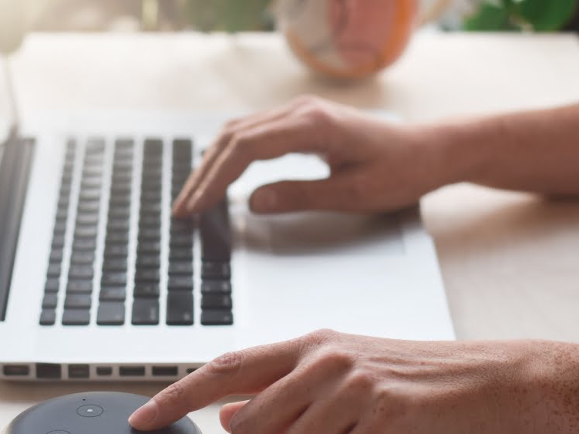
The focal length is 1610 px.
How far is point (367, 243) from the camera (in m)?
1.671
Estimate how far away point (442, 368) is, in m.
1.333
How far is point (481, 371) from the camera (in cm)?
133.9
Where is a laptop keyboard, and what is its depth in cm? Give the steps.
Location: (134, 242)
Edges: (84, 140), (176, 325)
Span in pixels = √((176 - 84)² + (325 - 140)²) = 207 px
Actual span ≈ 20.6 cm
Distance from the camera = focal length · actual span / span in pixels = 1610 · 20.6 / 207 = 160.2 cm
